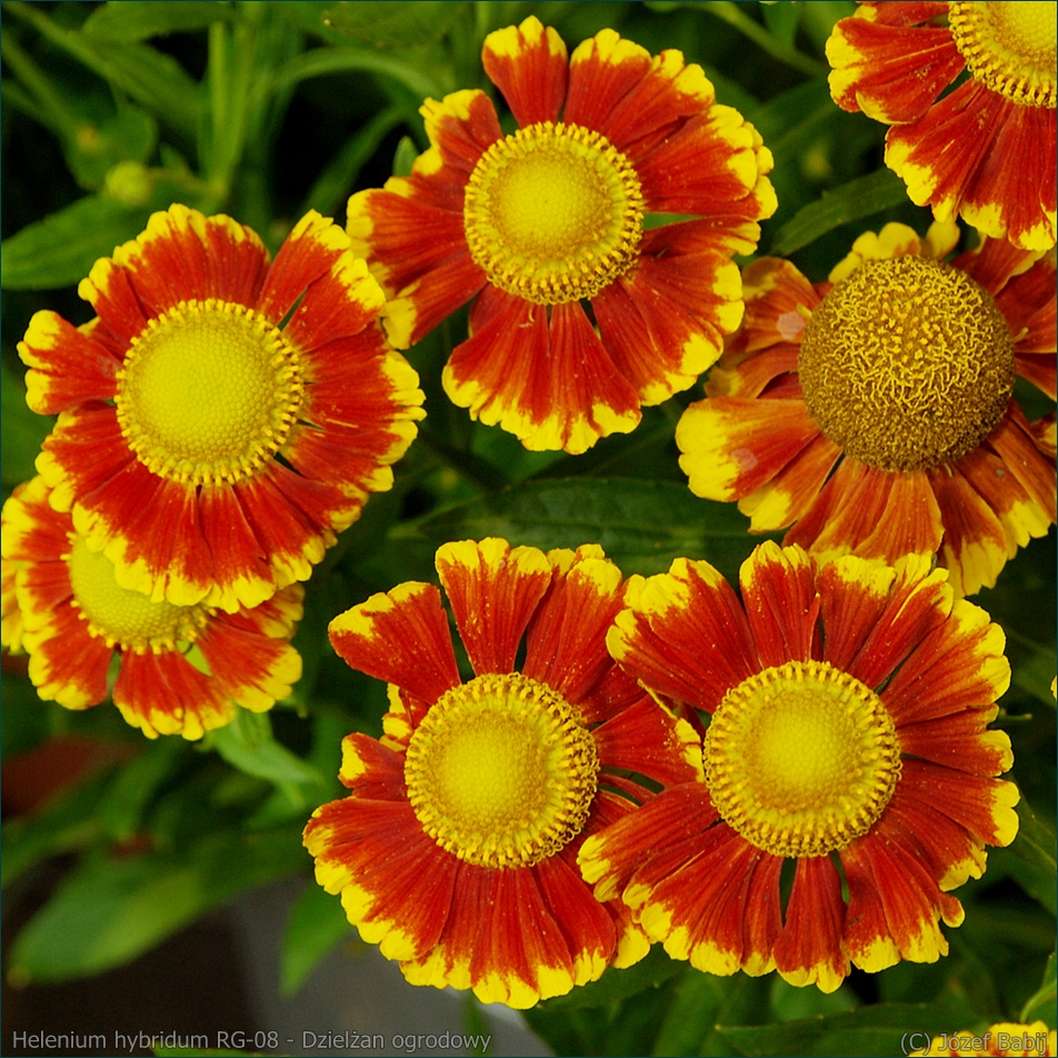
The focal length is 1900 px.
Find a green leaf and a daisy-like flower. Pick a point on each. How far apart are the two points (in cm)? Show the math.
Green leaf: at (602, 521), depth ~ 20.2 cm
Daisy-like flower: at (495, 772), depth ~ 18.3 cm
Difference across the image ~ 2.7 cm
Depth difference = 20.2 - 18.3 = 1.9 cm
Distance = sqrt(difference across the image**2 + depth difference**2) = sqrt(2.7**2 + 1.9**2) = 3.3 cm
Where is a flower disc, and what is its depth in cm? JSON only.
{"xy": [907, 363], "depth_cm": 18.9}
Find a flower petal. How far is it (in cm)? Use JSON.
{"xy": [685, 635], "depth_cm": 18.1}
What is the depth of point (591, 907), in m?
0.184
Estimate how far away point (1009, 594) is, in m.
0.215
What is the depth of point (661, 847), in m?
0.181
